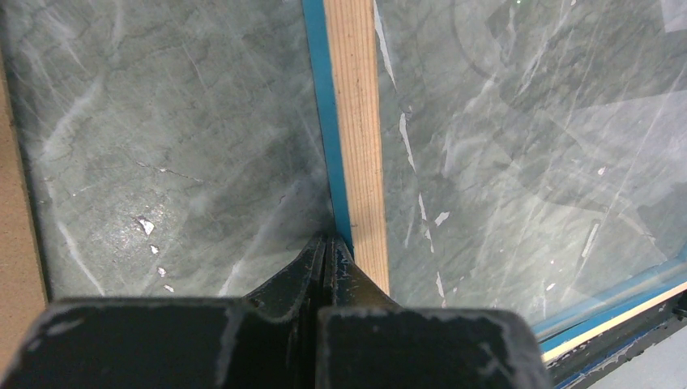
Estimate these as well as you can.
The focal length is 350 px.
Prompt: How do the spot at <642, 163> and the spot at <523, 155> compare, which is closer to the camera? Return JSON.
Response: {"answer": "spot at <523, 155>"}

Prompt: How do the spot at <118, 67> and the spot at <603, 190> compare, which is closer to the camera? Return JSON.
Response: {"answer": "spot at <118, 67>"}

Prompt: How do the spot at <477, 219> and the spot at <193, 162> compare, which is closer to the camera? Return JSON.
Response: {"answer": "spot at <193, 162>"}

Prompt: From the camera, how far is the spot at <531, 214>, in mm? Return JSON.
Response: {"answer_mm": 201}

